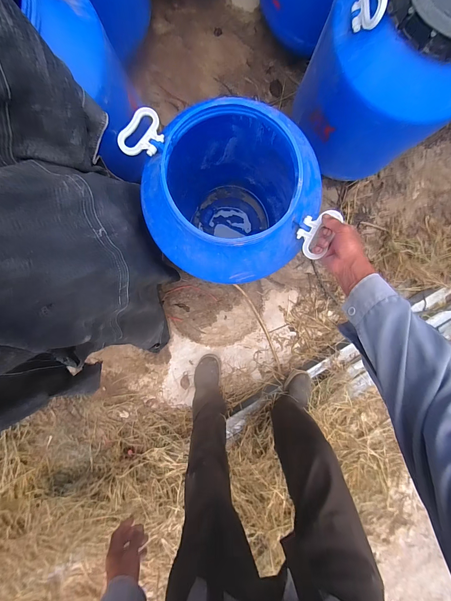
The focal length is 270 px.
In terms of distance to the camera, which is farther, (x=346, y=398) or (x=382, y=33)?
(x=346, y=398)

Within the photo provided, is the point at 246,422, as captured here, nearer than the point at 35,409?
No

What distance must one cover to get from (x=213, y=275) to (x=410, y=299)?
867mm

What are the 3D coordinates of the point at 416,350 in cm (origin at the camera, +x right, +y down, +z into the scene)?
(24.6, 6.5, 34.9)

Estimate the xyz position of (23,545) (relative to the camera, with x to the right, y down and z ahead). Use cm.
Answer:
(-69.6, 84.3, 93.0)

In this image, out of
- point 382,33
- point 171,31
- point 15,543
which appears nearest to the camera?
point 382,33

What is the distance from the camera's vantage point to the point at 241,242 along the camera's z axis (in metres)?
0.487

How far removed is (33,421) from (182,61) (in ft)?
4.532

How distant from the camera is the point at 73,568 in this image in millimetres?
1063

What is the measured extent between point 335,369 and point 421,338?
73.5 cm

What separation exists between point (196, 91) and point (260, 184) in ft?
1.180

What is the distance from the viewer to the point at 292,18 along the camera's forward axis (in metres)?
0.706

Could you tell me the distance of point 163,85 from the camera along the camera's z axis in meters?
0.864

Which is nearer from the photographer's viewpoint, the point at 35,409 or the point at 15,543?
the point at 35,409

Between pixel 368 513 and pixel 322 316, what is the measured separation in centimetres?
82.2

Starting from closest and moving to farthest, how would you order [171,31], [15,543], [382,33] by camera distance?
[382,33] → [171,31] → [15,543]

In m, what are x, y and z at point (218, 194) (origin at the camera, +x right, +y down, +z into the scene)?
(-0.025, -0.376, 0.961)

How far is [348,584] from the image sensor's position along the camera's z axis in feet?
1.343

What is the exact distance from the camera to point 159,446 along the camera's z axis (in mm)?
1024

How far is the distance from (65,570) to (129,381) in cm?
80.6

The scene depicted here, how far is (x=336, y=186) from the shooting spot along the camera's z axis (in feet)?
3.172

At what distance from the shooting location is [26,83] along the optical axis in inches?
15.91

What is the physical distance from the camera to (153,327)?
0.895 m
